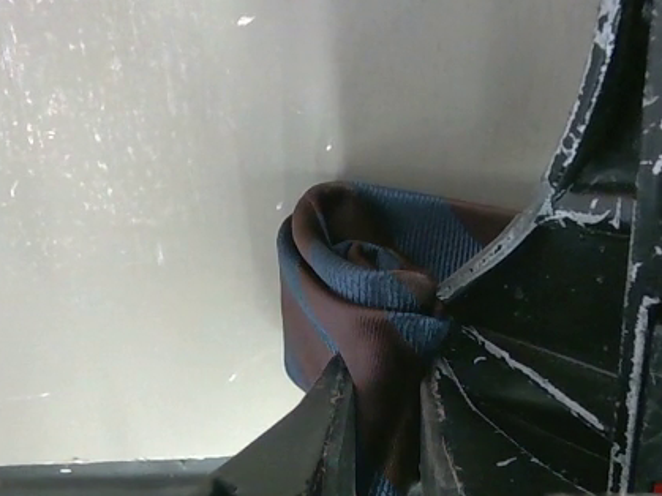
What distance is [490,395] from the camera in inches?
5.54

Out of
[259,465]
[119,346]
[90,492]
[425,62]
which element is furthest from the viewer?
[119,346]

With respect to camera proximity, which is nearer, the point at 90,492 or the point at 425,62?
the point at 90,492

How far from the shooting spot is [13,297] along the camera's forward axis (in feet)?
0.653

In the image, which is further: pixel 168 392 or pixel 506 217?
pixel 168 392

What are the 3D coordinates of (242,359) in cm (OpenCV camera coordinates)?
(-2.9, 3.7, 20.6)

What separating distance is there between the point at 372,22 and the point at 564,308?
0.319 feet

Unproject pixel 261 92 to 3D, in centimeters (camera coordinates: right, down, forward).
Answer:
(-1.9, -4.3, 17.8)

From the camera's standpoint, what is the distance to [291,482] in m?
0.075

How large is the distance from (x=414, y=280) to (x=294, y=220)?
0.145 feet

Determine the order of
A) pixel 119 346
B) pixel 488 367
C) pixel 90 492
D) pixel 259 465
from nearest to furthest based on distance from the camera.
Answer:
pixel 90 492, pixel 259 465, pixel 488 367, pixel 119 346

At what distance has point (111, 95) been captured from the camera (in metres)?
0.179

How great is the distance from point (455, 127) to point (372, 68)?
2.9 cm

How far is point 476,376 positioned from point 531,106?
8.4cm

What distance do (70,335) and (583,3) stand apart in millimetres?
184

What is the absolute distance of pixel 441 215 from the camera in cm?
17.5

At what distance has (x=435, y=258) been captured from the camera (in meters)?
0.168

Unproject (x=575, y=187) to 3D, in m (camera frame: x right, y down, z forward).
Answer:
(0.039, -0.010, 0.097)

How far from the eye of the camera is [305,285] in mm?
144

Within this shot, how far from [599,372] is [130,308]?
5.65 inches

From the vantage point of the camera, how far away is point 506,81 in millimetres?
177

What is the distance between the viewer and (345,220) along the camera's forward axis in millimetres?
169
